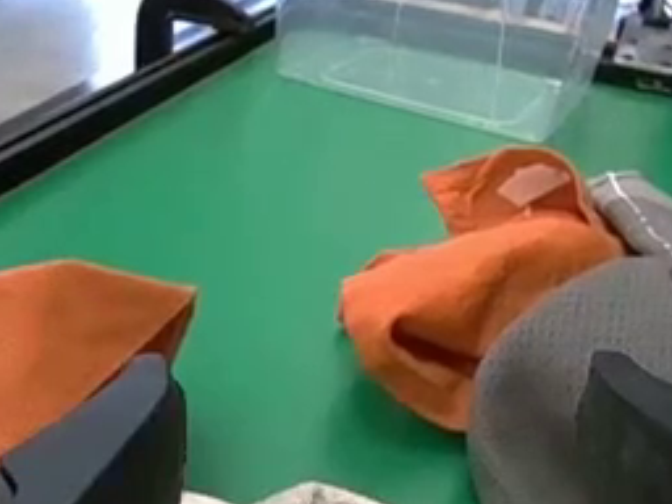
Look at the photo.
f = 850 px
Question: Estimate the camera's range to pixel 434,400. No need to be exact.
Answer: Roughly 30 cm from the viewpoint.

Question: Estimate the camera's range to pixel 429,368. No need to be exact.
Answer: Roughly 30 cm from the viewpoint.

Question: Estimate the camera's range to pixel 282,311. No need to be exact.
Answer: Roughly 39 cm from the viewpoint.

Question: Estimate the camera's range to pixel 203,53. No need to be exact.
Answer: Roughly 66 cm from the viewpoint.

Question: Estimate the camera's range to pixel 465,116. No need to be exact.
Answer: Roughly 62 cm from the viewpoint.

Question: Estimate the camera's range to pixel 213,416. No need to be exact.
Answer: Roughly 32 cm from the viewpoint.

